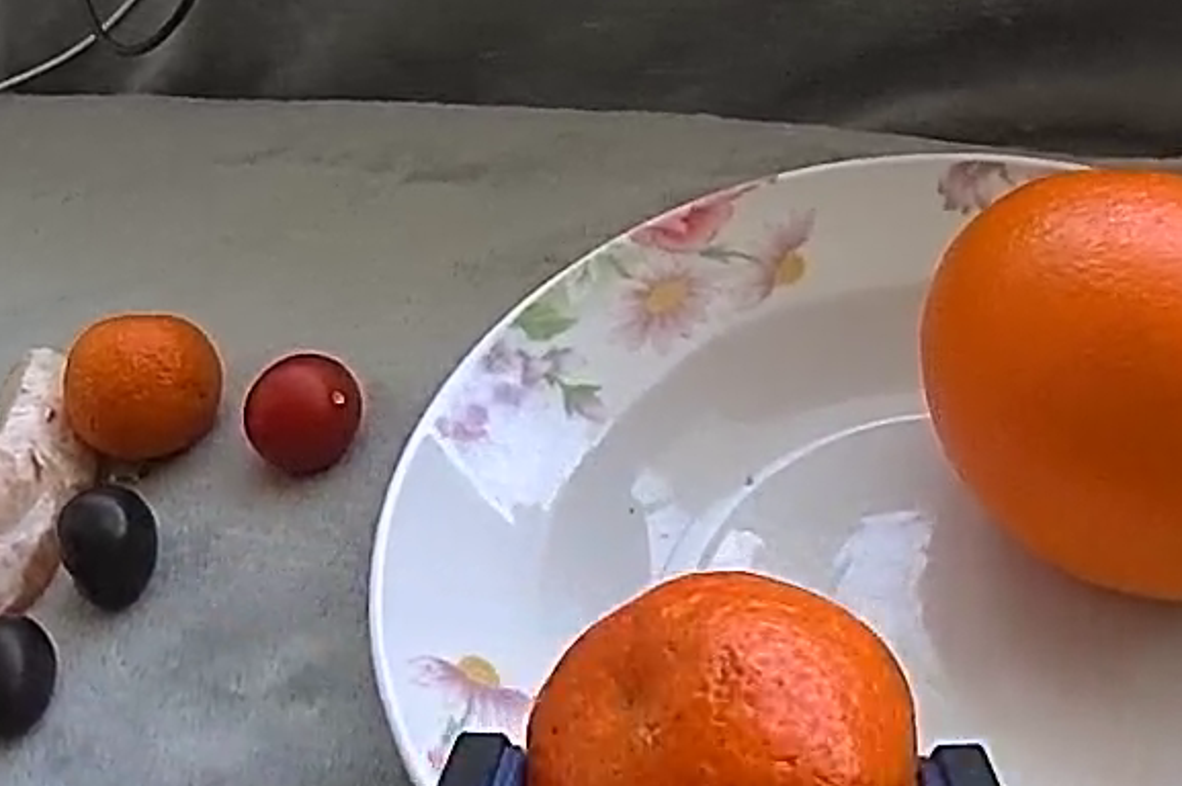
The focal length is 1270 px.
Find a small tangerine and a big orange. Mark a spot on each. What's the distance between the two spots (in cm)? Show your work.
Small tangerine: pixel (724, 778), depth ~ 10.6 cm
Big orange: pixel (1146, 379), depth ~ 16.8 cm
Difference in the image plane ~ 7.1 cm
Depth difference = 16.8 - 10.6 = 6.2 cm
Straight-line distance = sqrt(difference in the image plane**2 + depth difference**2) = sqrt(7.1**2 + 6.2**2) = 9.4 cm
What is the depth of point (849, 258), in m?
0.25
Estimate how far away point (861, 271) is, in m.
0.25
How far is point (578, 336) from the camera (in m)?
0.24
